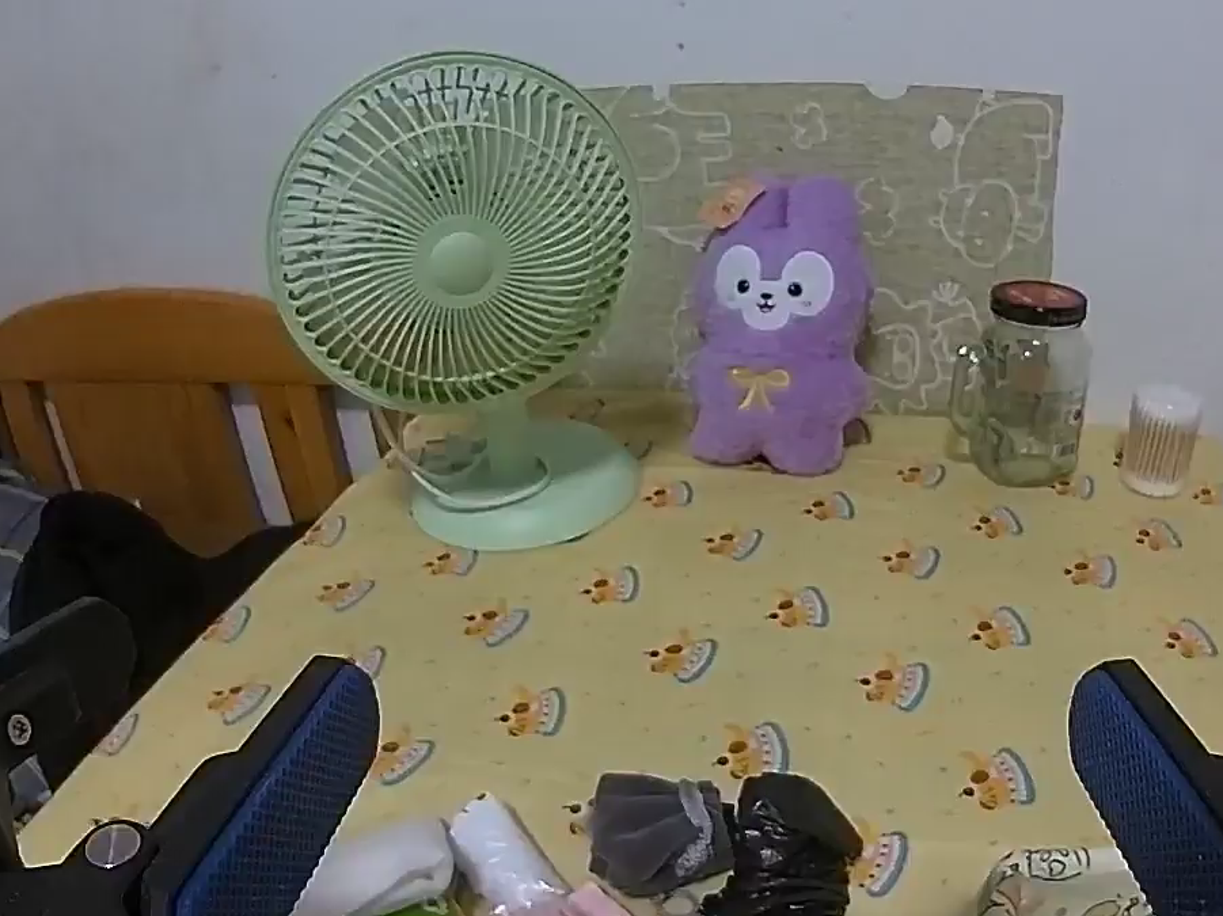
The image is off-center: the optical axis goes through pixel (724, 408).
**Question:** Measured from the camera, what are the coordinates of the purple plush along x right, y forward, z up? Please use centimetres.
**Answer:** (4.6, 60.2, 10.8)

**Question:** pos of the green desk fan relative to cam, x right, y forward, z up, in centimetres
**Answer:** (-14.0, 41.2, 10.7)

